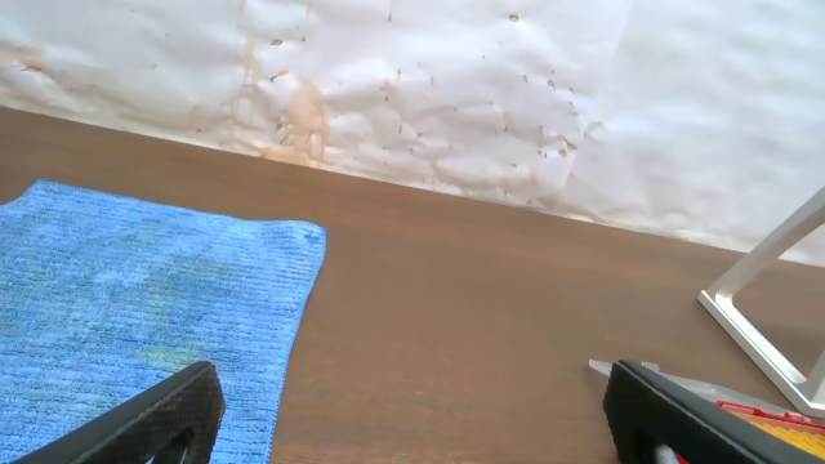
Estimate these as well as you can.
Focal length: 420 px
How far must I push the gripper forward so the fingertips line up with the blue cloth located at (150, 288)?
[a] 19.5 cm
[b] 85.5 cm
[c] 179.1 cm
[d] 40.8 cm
[a] 19.5 cm
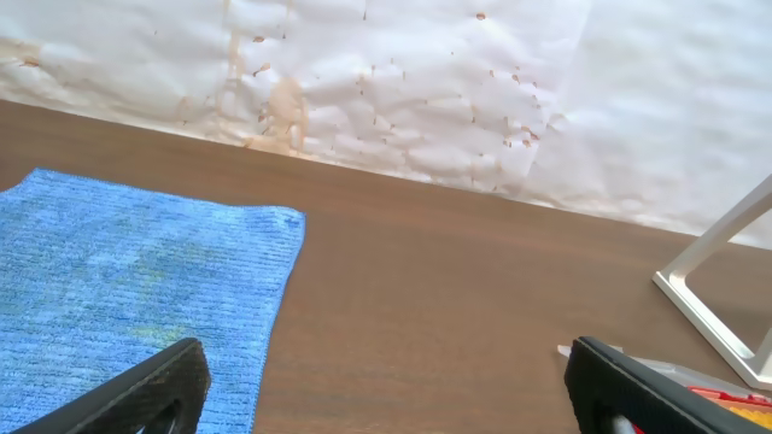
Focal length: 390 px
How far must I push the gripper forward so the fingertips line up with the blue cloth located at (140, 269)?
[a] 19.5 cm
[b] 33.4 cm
[a] 19.5 cm
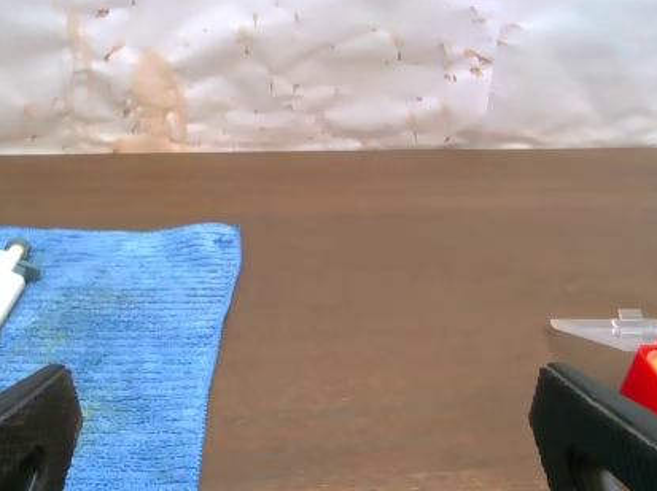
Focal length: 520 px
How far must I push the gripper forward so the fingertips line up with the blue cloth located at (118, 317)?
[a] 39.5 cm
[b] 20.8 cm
[b] 20.8 cm
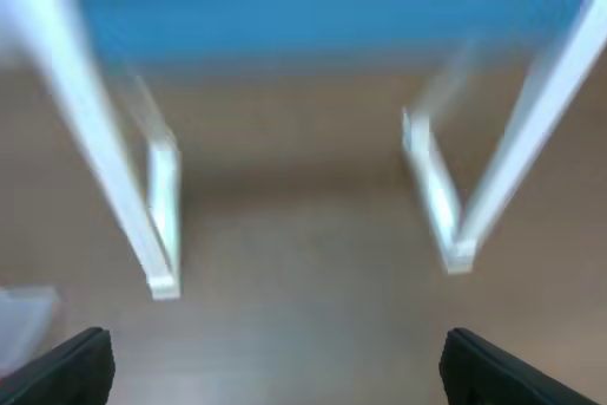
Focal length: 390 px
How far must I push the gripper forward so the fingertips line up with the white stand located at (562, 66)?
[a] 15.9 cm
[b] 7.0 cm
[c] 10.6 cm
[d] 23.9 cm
[a] 15.9 cm
